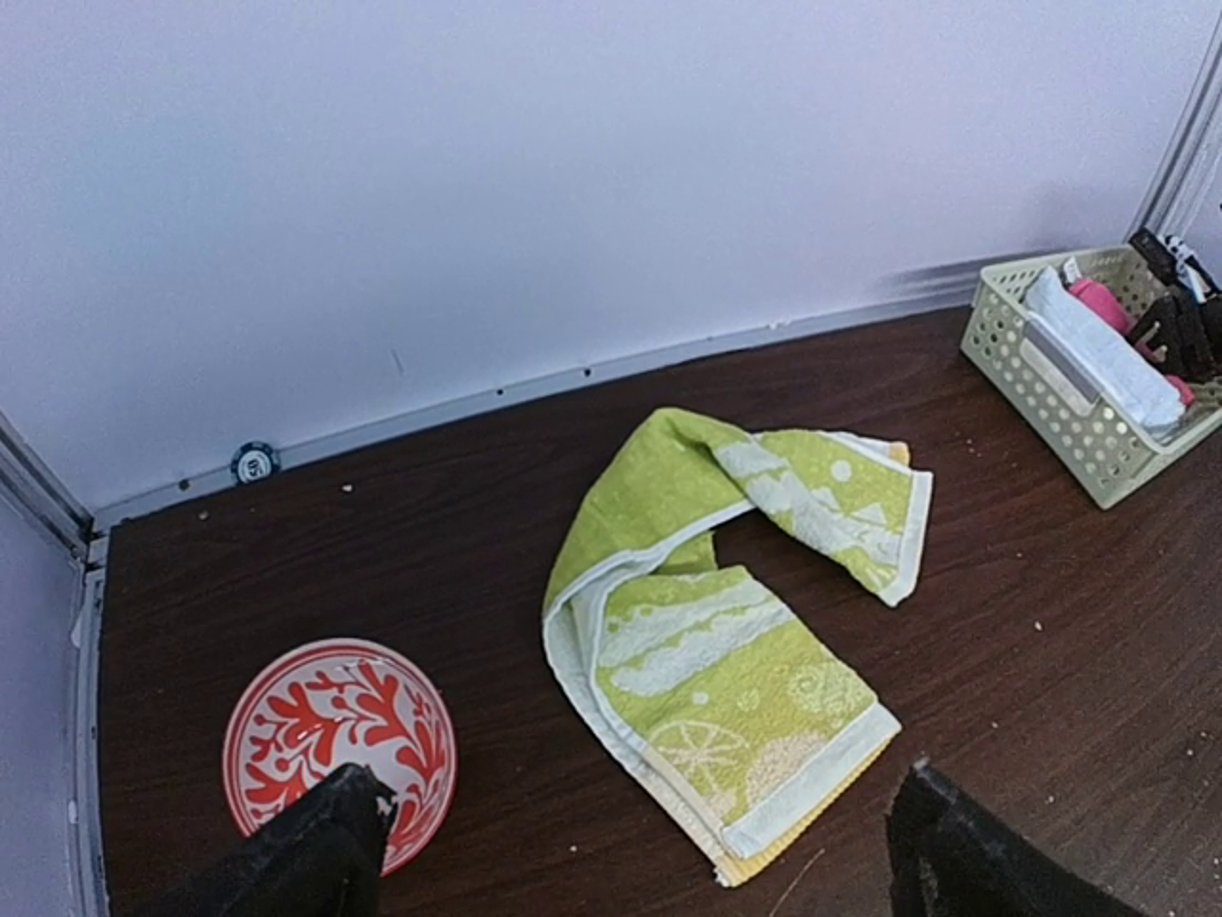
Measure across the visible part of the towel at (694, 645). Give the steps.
Real span: about 16.6 cm
Edges: (545, 624), (849, 668)
Apparent span = sqrt((849 - 545)^2 + (668 - 624)^2) = 307 px
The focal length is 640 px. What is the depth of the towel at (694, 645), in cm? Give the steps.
Depth = focal length * real span / apparent span = 640 * 16.6 / 307 = 34.6 cm
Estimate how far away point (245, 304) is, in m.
0.349
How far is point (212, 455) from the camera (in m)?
0.420
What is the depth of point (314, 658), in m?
0.276
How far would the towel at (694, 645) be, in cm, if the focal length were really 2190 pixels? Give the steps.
Depth = focal length * real span / apparent span = 2190 * 16.6 / 307 = 118.4 cm
